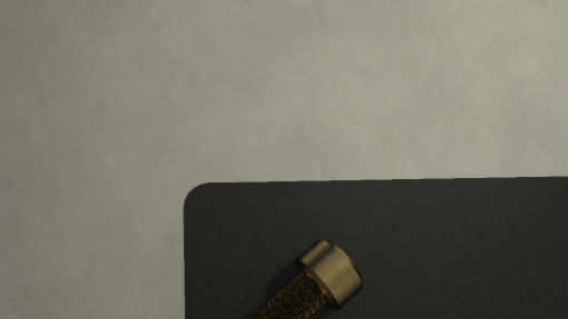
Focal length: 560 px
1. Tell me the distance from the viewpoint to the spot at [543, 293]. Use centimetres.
30.3
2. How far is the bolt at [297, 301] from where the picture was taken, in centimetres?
25.5
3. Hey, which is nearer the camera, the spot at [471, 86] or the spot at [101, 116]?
spot at [101, 116]
